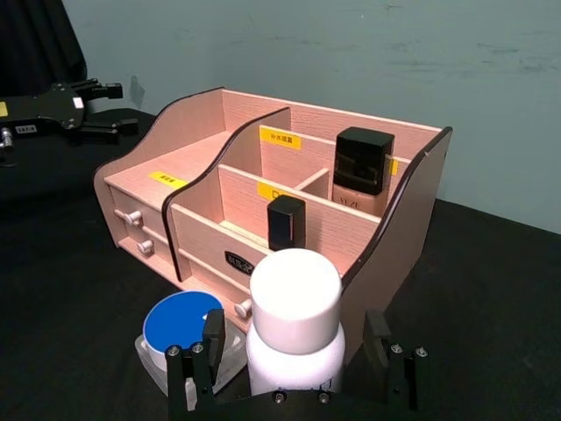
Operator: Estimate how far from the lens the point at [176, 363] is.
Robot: Maybe 0.131 meters.
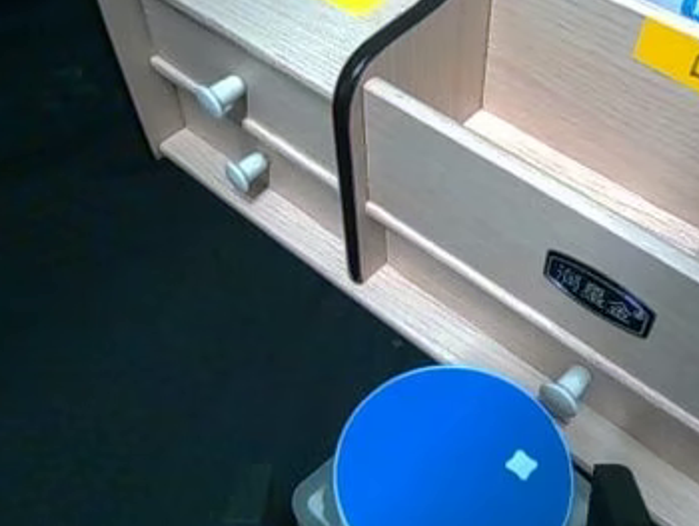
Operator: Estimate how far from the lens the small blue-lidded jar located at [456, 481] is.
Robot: Maybe 0.175 meters.
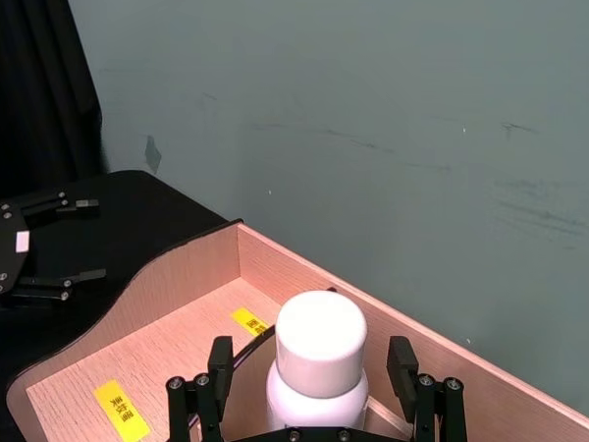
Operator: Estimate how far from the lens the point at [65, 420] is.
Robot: Maybe 0.222 meters.
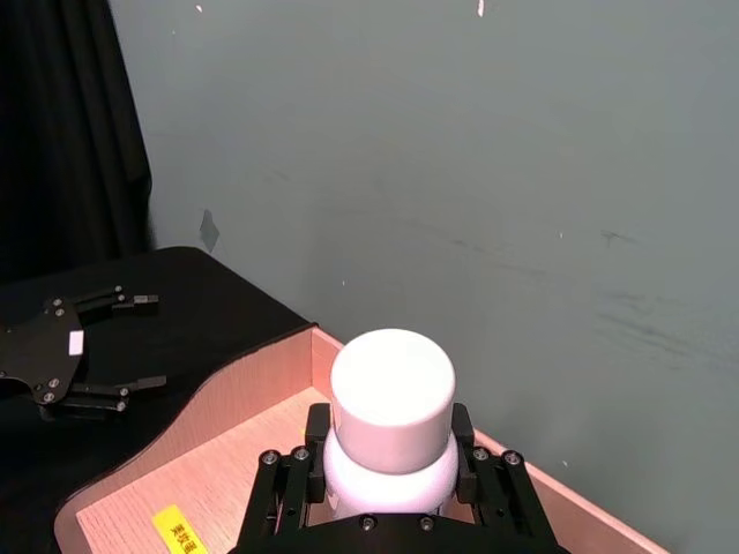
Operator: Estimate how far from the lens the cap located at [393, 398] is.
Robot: Maybe 0.115 meters.
